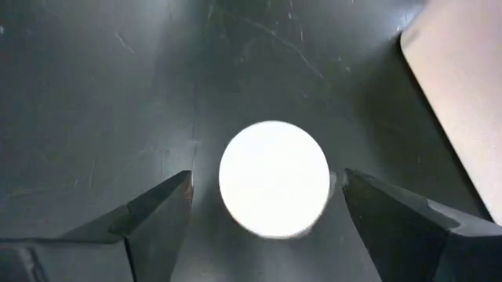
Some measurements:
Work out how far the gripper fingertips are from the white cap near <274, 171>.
The white cap near <274, 171> is located 1.0 centimetres from the end effector's fingertips.

